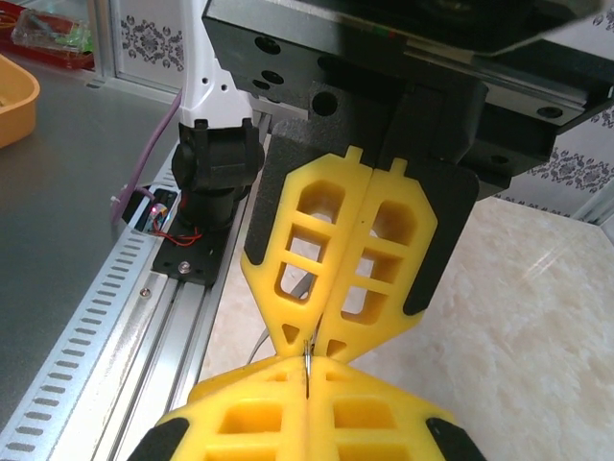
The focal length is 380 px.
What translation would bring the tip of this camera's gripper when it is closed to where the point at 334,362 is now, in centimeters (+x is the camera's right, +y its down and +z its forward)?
(0.6, -0.6, -0.7)

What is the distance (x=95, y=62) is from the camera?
2.115 feet

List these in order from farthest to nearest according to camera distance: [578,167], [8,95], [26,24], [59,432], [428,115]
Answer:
[578,167] → [26,24] → [8,95] → [59,432] → [428,115]

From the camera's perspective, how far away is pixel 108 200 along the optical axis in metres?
0.466

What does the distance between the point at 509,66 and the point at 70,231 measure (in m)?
0.456

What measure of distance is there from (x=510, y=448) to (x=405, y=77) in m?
0.434

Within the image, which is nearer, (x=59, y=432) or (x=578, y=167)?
(x=59, y=432)

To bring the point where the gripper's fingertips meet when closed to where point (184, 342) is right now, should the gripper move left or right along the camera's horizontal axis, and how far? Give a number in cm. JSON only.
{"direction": "left", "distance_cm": 12.1}

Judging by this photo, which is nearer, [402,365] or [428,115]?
[428,115]

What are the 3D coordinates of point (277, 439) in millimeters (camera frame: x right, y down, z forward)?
(-5, 32, 59)

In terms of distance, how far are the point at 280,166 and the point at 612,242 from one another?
0.891 metres

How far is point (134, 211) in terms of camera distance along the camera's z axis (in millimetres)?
467

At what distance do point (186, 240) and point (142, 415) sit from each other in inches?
7.76

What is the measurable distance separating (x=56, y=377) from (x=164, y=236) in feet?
0.597

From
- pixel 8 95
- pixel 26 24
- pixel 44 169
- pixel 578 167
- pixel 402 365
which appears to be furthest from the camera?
pixel 578 167

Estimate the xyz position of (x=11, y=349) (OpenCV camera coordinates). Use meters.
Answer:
(-0.256, 0.099, 0.322)

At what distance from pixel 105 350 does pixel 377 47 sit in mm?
358

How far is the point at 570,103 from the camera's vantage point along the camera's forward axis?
3.70 inches

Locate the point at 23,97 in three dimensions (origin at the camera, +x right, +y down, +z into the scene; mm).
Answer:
(-373, -180, 491)

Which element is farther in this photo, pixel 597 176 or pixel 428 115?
pixel 597 176

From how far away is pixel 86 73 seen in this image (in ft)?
2.114

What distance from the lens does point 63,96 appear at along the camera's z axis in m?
0.582

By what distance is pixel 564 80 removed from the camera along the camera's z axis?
9.2cm

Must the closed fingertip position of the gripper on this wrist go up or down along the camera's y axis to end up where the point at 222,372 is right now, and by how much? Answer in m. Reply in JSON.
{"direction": "down", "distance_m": 0.096}

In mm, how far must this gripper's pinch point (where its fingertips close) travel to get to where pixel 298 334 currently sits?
13

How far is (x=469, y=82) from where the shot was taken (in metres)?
0.087

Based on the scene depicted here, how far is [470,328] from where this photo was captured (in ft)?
1.582
